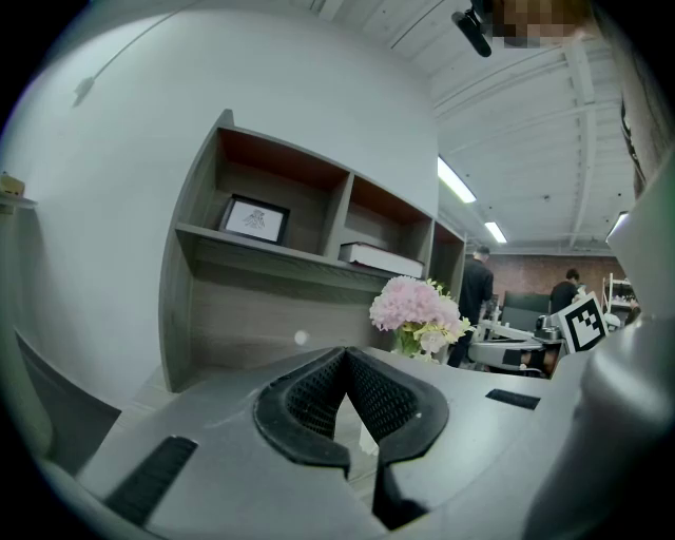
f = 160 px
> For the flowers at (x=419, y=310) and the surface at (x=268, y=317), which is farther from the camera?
The surface at (x=268, y=317)
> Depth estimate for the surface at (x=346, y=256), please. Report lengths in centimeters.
34.7 centimeters
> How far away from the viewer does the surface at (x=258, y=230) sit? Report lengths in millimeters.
355 millimeters
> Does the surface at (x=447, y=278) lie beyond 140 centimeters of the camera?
No
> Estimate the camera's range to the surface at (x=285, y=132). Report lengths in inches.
14.9 inches
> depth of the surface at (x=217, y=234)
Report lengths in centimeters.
22.9 centimeters
